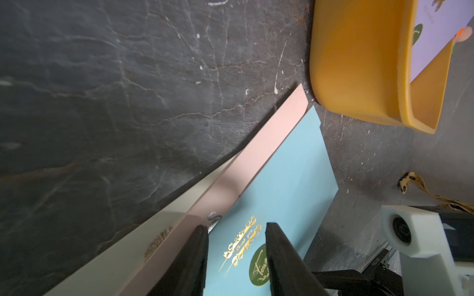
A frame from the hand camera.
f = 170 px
Input: Which side of the light blue paper envelope @ (288,195) are the gripper jaws on in the image, right or left?
Output: Left
Input: Hey, if the robot just pushed the gripper straight forward, would it end up more than 30 millimetres off from the pink envelope?
Output: No
